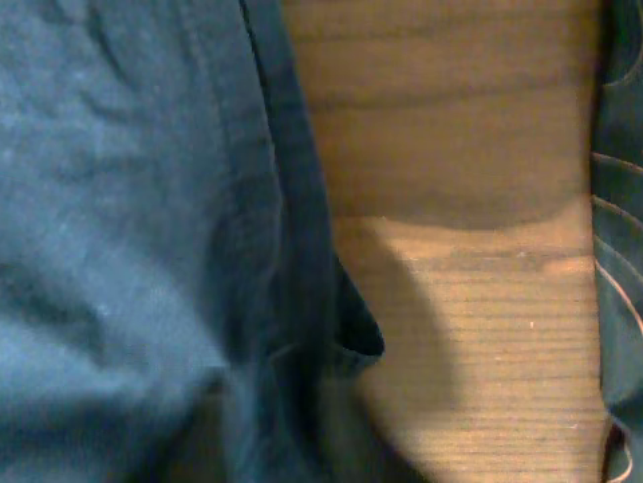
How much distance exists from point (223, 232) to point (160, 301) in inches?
1.24

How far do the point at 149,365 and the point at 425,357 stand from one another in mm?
91

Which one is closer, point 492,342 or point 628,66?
point 628,66

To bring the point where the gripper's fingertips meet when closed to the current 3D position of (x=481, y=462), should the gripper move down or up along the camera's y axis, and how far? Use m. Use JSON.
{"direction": "down", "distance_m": 0.043}

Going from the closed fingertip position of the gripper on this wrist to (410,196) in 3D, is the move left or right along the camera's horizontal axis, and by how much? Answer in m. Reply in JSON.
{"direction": "right", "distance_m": 0.036}

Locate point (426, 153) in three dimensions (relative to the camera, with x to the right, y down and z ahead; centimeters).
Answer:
(2.9, -2.5, 12.6)

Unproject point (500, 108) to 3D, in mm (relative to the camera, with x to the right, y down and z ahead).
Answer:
(48, -36, 123)

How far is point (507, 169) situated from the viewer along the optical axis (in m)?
0.128

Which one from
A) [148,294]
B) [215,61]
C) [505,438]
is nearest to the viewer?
[215,61]

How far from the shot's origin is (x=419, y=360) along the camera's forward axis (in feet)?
0.478

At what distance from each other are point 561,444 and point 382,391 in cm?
6.6

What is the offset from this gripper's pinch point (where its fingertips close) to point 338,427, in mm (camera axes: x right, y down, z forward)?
(13, -6, -28)

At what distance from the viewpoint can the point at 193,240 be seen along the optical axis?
0.428ft

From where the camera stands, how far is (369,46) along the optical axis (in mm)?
116

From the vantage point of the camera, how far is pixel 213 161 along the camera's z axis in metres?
0.124

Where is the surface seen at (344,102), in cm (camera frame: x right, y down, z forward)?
(0.6, -3.8, 12.0)

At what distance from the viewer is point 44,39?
0.362ft

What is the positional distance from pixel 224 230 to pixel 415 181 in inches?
2.28

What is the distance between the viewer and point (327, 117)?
121 millimetres

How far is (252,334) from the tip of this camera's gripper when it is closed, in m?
0.045

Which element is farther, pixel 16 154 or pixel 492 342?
pixel 492 342

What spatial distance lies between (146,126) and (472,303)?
11.2 centimetres

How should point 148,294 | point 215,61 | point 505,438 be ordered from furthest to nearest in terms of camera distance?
point 505,438 → point 148,294 → point 215,61

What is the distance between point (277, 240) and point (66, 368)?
0.087m

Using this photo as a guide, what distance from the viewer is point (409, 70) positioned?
0.119 meters

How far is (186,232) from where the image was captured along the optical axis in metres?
0.130
